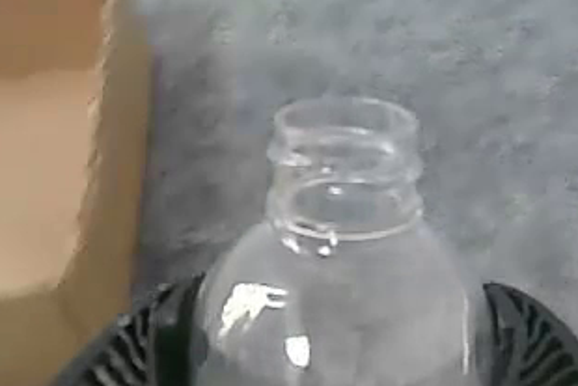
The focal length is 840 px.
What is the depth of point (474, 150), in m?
0.287
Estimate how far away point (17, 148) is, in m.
0.347
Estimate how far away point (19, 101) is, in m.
0.364
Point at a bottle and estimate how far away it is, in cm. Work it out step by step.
Position in the image: (342, 347)
Edge pixels: (196, 338), (487, 343)
Size in the image = √((487 - 196)² + (343 - 338)²) = 291 px
True size ≈ 4.0 cm
Distance from the camera = focal length · true size / size in the image = 840 · 4.0 / 291 = 11.5 cm
